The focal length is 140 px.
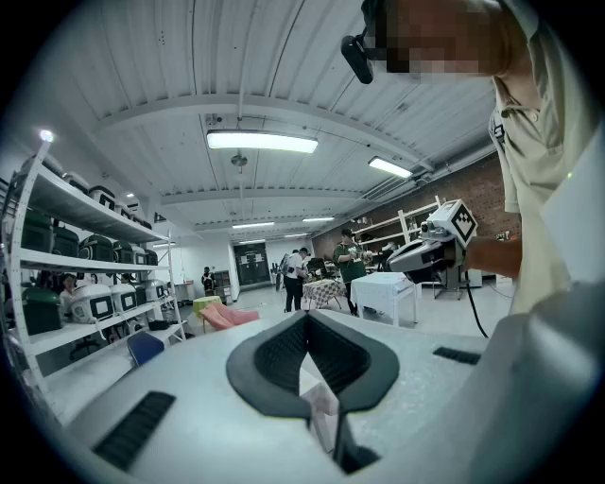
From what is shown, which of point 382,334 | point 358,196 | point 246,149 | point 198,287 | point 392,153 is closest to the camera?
point 382,334

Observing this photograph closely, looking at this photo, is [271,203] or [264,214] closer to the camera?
[271,203]

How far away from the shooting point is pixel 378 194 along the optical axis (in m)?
3.801

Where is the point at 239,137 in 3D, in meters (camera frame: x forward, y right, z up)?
(1.189, -0.651, 1.047)

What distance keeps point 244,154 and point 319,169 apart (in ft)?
4.733

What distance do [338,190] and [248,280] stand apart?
4525mm

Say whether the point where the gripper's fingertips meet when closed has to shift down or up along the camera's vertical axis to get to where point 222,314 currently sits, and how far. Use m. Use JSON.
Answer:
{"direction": "down", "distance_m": 1.039}

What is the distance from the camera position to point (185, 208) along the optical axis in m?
2.951

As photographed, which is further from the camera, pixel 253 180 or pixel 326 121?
pixel 253 180

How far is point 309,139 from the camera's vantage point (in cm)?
142.7

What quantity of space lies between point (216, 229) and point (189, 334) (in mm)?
3401

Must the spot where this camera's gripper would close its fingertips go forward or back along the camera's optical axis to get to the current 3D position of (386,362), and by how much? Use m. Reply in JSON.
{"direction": "back", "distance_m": 0.068}

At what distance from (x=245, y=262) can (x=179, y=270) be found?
2705mm

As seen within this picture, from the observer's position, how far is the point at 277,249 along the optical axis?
5593mm

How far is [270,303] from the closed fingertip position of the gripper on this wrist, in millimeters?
4797

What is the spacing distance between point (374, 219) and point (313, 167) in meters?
3.121

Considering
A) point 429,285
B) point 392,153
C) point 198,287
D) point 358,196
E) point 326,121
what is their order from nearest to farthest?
point 326,121
point 392,153
point 429,285
point 358,196
point 198,287

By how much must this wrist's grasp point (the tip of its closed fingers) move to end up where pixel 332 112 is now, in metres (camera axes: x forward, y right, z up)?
(1.282, 0.339, 1.628)

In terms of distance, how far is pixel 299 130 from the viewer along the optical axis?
1.647 metres

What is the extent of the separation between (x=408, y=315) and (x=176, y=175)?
4.627m

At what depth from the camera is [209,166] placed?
1.917m

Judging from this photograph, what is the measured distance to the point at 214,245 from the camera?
499.4cm

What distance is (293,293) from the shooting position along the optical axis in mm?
3242

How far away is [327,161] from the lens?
2442 millimetres

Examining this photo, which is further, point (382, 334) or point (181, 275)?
point (181, 275)

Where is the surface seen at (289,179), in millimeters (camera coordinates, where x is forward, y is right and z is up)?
(2864, -301, 1303)

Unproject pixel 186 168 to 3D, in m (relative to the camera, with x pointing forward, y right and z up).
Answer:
(1.765, -1.879, 1.157)
